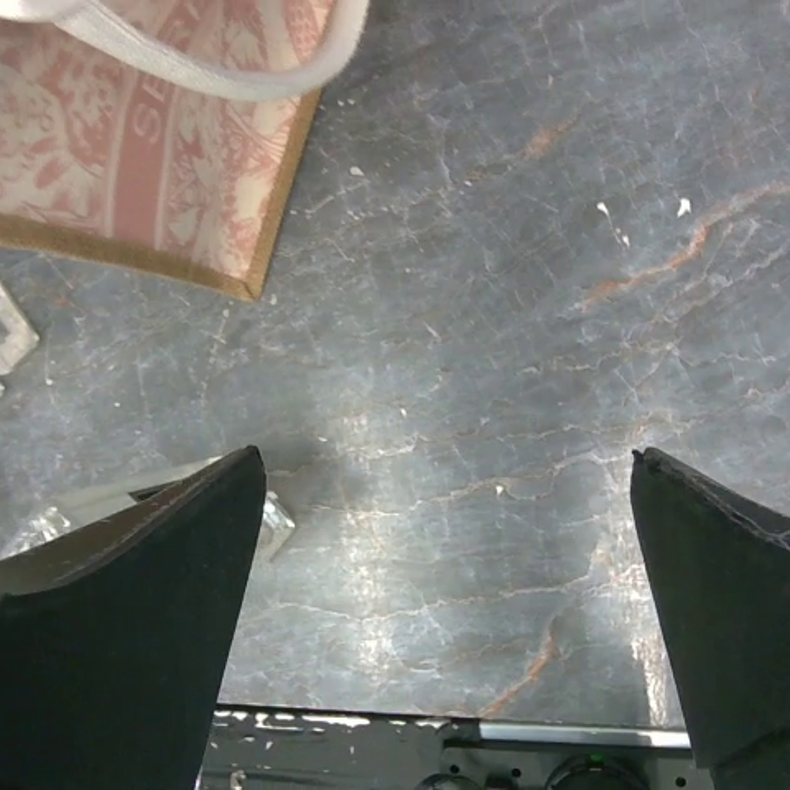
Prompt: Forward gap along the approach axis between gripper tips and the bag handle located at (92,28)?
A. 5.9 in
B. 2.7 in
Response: A.

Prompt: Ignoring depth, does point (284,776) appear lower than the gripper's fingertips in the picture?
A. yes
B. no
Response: A.

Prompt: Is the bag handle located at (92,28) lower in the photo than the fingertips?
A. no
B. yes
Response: A.

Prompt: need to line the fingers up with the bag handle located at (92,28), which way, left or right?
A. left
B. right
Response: A.

